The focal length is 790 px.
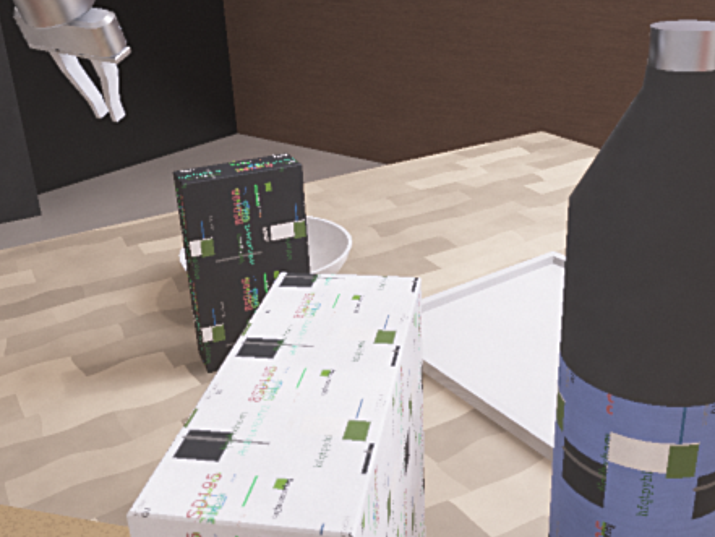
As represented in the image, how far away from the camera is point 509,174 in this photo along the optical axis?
1.119 metres

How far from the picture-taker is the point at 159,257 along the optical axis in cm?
90.8

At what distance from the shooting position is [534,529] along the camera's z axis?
0.496 m

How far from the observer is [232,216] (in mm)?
631

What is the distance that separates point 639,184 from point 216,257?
0.393 metres

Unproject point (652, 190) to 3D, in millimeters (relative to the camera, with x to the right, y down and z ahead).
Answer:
(120, -32, 317)

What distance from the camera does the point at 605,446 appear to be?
1.204 feet

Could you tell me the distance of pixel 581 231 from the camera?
34.3cm

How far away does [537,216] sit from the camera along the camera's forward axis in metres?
0.968

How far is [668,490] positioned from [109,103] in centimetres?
68.9

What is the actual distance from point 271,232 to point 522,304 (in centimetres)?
26.2

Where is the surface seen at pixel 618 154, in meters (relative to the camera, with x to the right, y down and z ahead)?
(0.111, -0.048, 0.331)

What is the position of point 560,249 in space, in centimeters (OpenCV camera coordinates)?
(22.7, -2.2, 87.6)

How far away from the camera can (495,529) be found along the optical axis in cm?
49.7

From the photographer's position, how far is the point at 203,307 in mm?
651
